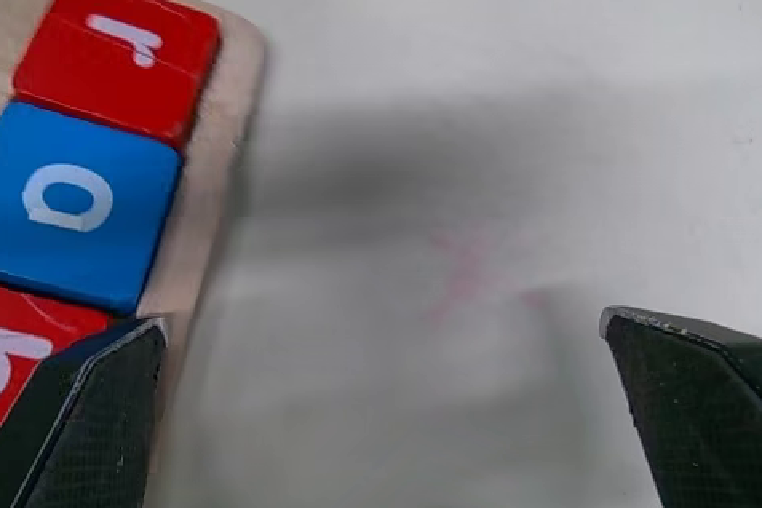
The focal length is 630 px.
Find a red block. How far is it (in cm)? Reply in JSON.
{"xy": [117, 55], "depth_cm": 11.6}
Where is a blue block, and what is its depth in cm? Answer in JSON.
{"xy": [64, 206], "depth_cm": 10.4}
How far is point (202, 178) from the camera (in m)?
0.12
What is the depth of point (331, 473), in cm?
11.1
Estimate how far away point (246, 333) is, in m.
0.12
